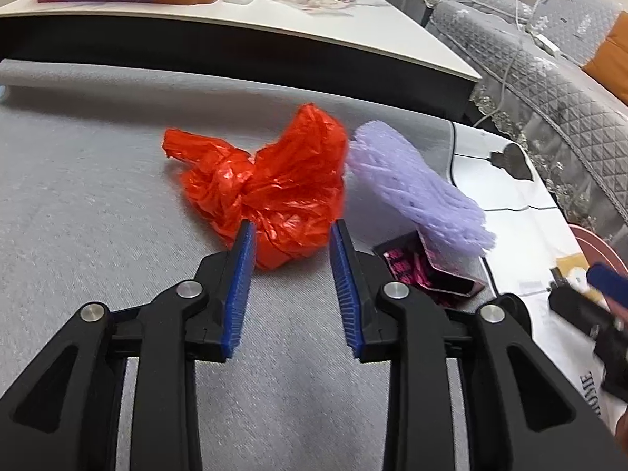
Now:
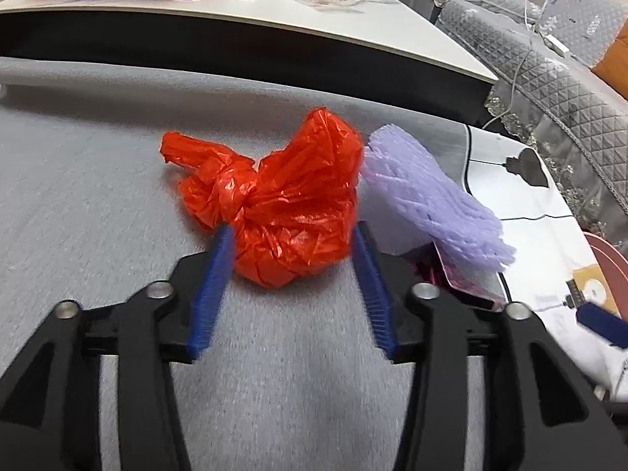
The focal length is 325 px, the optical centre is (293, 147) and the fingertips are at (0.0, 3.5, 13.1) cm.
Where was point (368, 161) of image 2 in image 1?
[353, 152]
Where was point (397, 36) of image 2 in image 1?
[384, 38]
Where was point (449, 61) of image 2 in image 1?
[434, 62]
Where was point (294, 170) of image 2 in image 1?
[286, 160]
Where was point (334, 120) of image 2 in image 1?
[321, 114]
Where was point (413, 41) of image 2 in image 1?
[399, 42]
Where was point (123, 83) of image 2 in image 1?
[122, 84]
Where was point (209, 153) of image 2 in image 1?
[208, 146]
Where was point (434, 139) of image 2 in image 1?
[421, 135]
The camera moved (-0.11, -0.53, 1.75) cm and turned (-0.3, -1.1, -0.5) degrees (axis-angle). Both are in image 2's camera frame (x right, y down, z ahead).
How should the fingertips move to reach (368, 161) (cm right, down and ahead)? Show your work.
Same point in image 1: (353, 152)
Lens distortion: small
Corrected for the turn = (353, 152) rotated by (0.3, 1.1, 0.5) degrees = (359, 151)
Disparity in y = 151 − 161 = -10 px
Pixels from centre = 151 − 147 = 4 px
Depth = (focal length × move down − pixels from centre × move ahead) ÷ disparity = (325 × (-0.53) − 4 × 1.75) ÷ (-10) = (-172.25 − 7) ÷ (-10) = -179.25 ÷ (-10) = 17.9 cm
Right of the camera = (x − centre x) × depth ÷ focal length = (368 − 293) × 17.9 ÷ 325 = 4.1 cm
Down from the camera = (y − centre y) × depth ÷ focal length = (161 − 147) × 17.9 ÷ 325 = 0.8 cm
From the fingertips = (right, down, depth) − fingertips = (4.1, 0.8, 17.9) − (0.0, 3.5, 13.1) = (4.1, -2.7, 4.8) cm
Between the fingers? no
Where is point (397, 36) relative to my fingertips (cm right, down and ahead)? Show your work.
Same point in image 1: (384, 38)
Lens distortion: small
Corrected for the turn = (384, 38) rotated by (0.3, 1.1, 0.5) degrees = (392, 36)
Disparity in x = 392 − 397 = -5 px, too small to triangulate
Depth ≈ 30.6 cm
Right of the camera ≈ 10.6 cm
Down from the camera ≈ -11.3 cm
From the fingertips = (right, down, depth) − fingertips = (10.6, -11.3, 30.6) − (0.0, 3.5, 13.1) = (10.6, -14.8, 17.5) cm
Between the fingers? no
